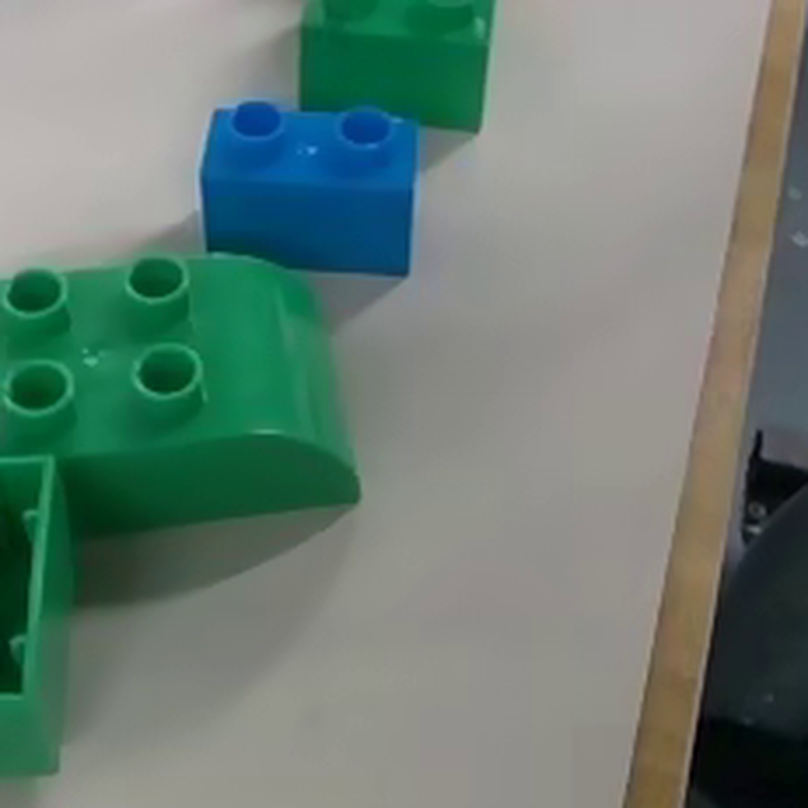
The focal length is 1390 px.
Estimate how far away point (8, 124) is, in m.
0.241
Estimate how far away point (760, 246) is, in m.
0.221
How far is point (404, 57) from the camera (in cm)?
22.8
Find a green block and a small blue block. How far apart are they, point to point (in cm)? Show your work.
Green block: at (400, 12), depth ≈ 22.9 cm
Small blue block: at (306, 194), depth ≈ 20.6 cm
Difference across the image ≈ 3.6 cm
Depth difference = 22.9 - 20.6 = 2.3 cm
Total distance = sqrt(difference across the image^2 + depth difference^2) = sqrt(3.6^2 + 2.3^2) = 4.3 cm
